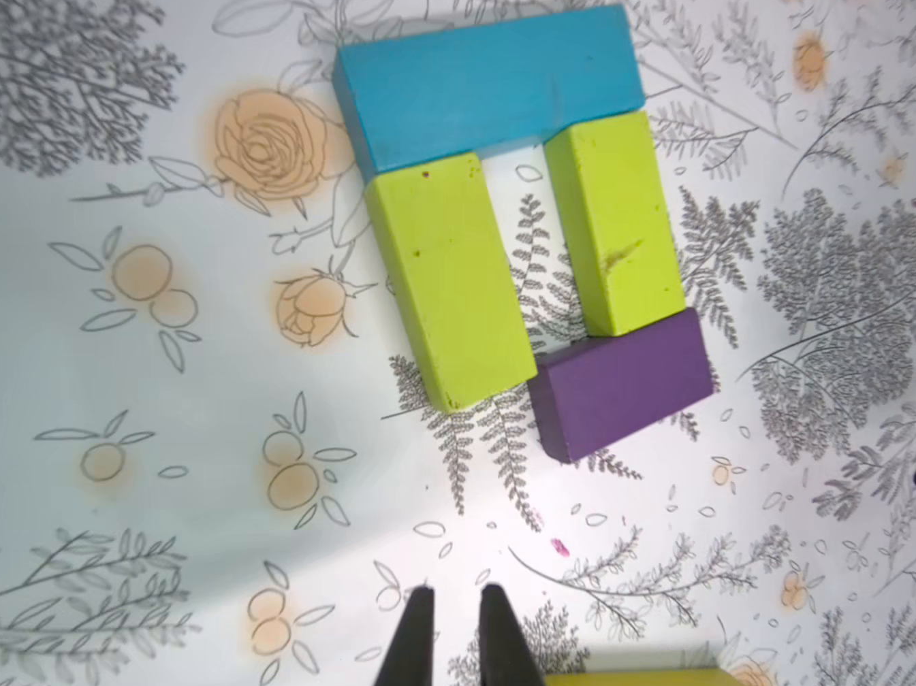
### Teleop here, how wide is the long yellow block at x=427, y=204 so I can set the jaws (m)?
0.031

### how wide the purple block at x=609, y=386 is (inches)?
1.2

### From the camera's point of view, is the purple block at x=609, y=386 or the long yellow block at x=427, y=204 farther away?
purple block

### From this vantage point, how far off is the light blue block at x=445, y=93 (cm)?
11.9

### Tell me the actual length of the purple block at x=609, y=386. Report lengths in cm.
6.1

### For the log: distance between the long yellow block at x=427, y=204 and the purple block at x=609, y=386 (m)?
0.074

